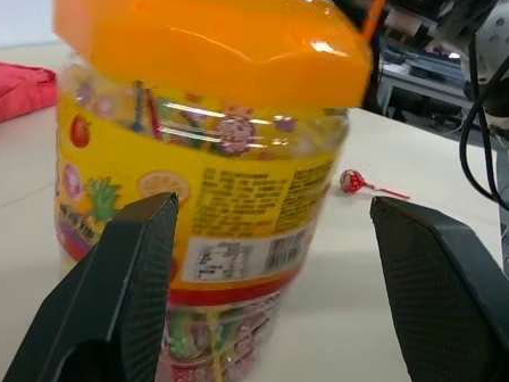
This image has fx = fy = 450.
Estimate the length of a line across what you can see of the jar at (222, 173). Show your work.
Actual size ≈ 11.6 cm
Endpoints: (55, 174), (332, 173)
Apparent size = √((332 - 55)² + (174 - 173)²) = 277 px
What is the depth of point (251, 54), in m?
0.144
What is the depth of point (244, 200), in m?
0.164
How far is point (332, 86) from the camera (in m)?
0.163
